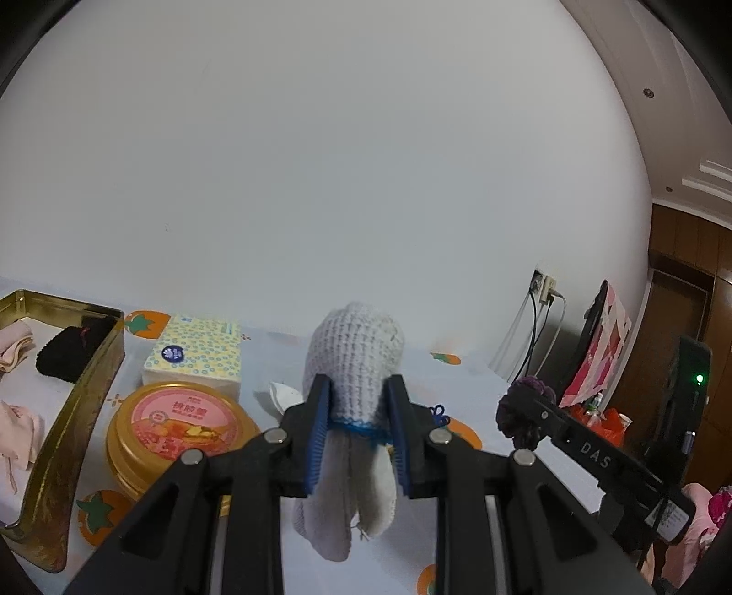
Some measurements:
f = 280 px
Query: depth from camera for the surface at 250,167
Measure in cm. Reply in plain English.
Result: The distance between the lens and the surface at 250,167 is 36.2 centimetres.
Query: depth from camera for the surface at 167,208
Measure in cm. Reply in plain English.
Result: The distance between the lens and the surface at 167,208 is 33.3 centimetres.
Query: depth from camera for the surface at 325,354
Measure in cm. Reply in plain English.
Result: The distance between the lens and the surface at 325,354 is 12.5 centimetres.
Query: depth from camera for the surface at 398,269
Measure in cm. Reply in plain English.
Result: The distance between the lens and the surface at 398,269 is 52.6 centimetres.
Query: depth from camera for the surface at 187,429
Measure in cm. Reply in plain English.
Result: The distance between the lens and the surface at 187,429 is 14.1 centimetres.
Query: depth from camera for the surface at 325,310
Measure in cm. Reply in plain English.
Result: The distance between the lens and the surface at 325,310 is 49.9 centimetres.
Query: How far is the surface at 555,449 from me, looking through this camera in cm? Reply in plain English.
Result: Seen from the camera, the surface at 555,449 lies at a depth of 32.8 centimetres.
